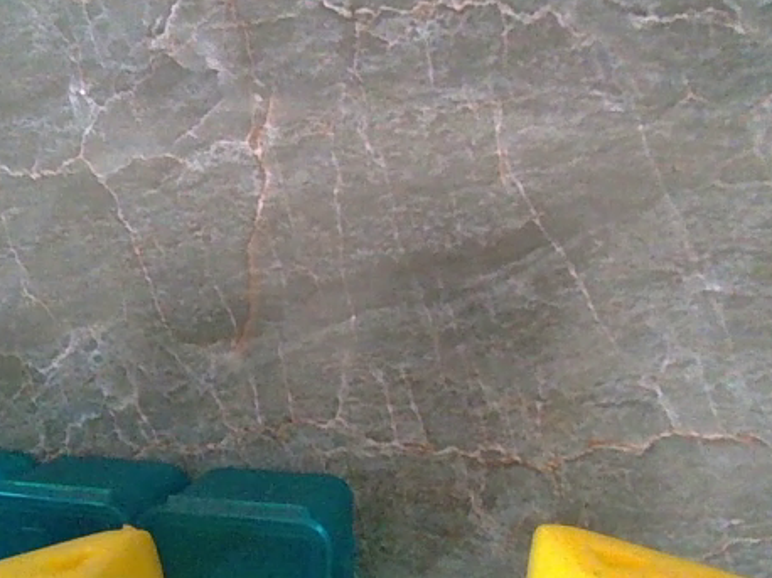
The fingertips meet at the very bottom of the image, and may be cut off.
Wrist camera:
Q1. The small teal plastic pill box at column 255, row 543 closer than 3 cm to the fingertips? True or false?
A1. True.

